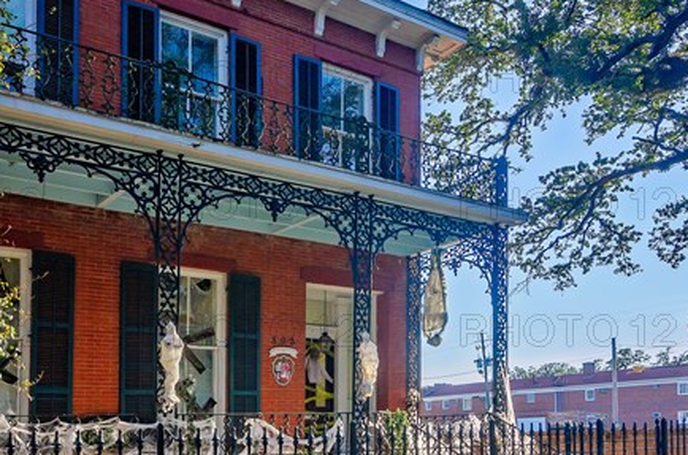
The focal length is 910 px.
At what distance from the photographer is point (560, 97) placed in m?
17.9

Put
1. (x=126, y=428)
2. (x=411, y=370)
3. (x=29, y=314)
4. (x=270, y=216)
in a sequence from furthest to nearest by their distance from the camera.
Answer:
(x=411, y=370) > (x=270, y=216) > (x=29, y=314) > (x=126, y=428)

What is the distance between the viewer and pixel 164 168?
34.1ft

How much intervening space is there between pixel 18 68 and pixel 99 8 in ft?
6.93

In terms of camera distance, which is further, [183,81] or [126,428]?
[183,81]

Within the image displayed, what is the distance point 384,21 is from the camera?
595 inches

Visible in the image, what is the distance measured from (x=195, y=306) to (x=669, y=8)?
10217 mm

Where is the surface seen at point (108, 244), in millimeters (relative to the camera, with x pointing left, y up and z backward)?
(3197, -236, -12195)

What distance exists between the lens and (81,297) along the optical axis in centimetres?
1176

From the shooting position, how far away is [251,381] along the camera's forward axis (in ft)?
44.2

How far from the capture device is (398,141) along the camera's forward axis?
48.9 ft

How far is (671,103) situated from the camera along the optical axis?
17.8m

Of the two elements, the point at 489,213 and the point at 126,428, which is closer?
the point at 126,428

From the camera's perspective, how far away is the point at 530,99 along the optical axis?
18960 millimetres

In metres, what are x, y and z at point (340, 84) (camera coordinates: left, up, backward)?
(0.07, 2.35, -15.02)

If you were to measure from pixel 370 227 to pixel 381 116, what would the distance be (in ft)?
11.2

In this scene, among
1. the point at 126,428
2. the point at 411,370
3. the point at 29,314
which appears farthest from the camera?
the point at 411,370

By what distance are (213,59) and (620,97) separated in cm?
803

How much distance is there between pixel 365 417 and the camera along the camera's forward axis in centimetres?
1120

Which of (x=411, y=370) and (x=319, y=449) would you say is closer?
(x=319, y=449)

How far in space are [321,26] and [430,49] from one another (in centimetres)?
267

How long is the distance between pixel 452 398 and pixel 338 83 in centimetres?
5180

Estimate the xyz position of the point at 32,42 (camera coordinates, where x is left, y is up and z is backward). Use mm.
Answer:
(3758, 2239, -10829)
